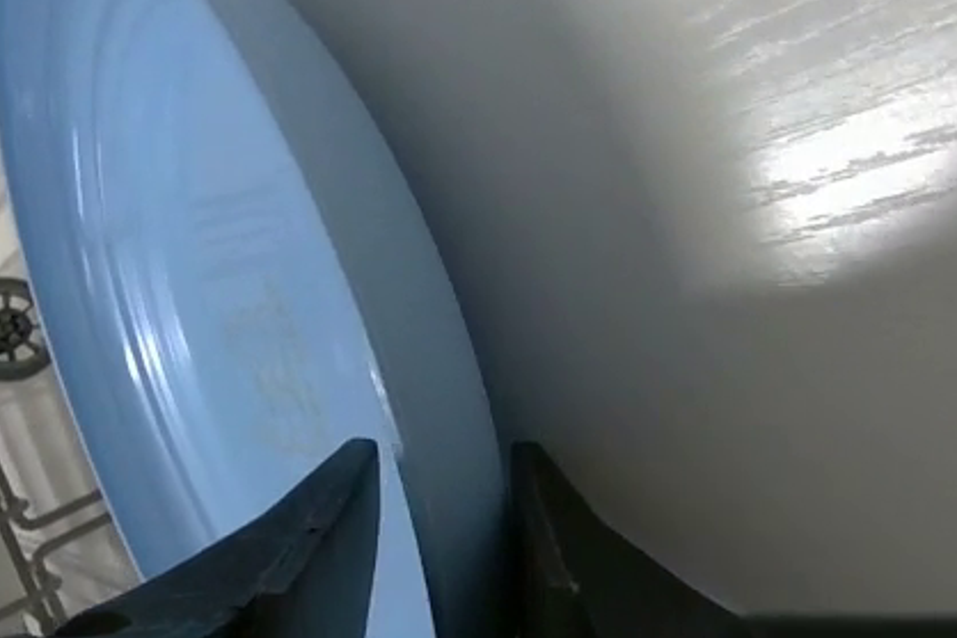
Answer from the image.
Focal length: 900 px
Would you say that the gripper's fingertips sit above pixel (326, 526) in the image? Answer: Yes.
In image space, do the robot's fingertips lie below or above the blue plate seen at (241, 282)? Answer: The robot's fingertips appear below the blue plate seen at (241, 282) in the photo.
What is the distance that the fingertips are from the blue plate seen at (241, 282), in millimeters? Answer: 82 mm away.
